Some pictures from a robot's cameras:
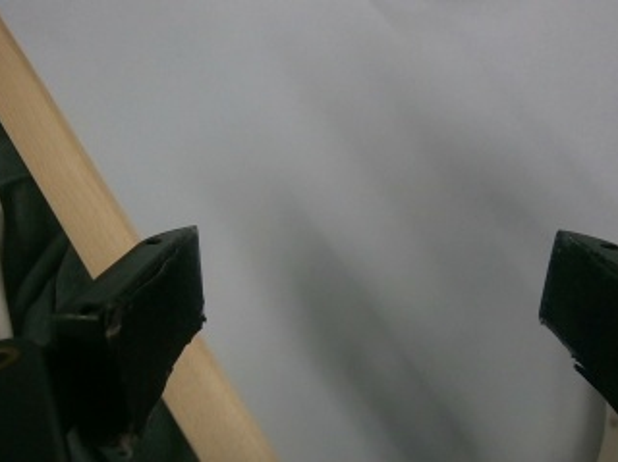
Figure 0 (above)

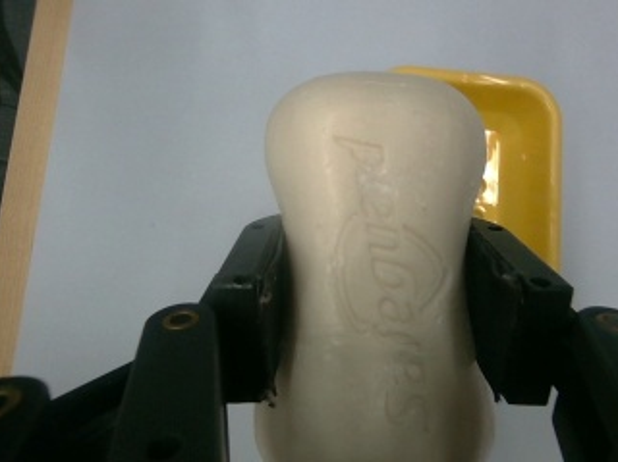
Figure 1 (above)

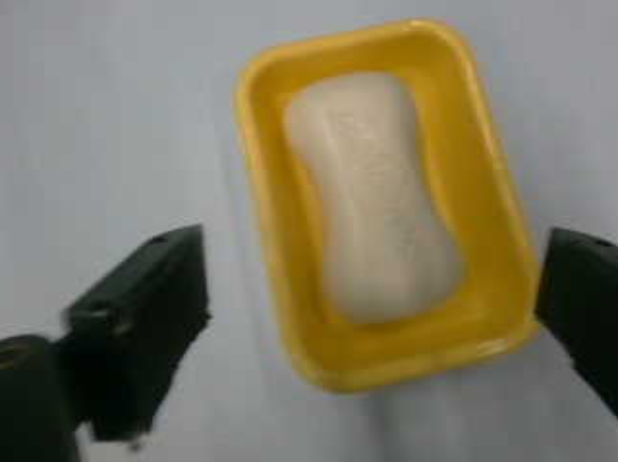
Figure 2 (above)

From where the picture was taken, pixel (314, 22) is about 0.200m away.
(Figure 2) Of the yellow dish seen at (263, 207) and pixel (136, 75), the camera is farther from pixel (136, 75).
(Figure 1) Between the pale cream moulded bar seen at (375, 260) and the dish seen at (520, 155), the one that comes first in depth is the pale cream moulded bar.
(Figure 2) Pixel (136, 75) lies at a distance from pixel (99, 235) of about 0.076m.
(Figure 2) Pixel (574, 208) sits 0.184m from the camera.
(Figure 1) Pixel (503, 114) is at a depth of 0.204m.
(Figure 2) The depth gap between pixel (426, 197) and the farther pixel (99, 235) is 0.039m.
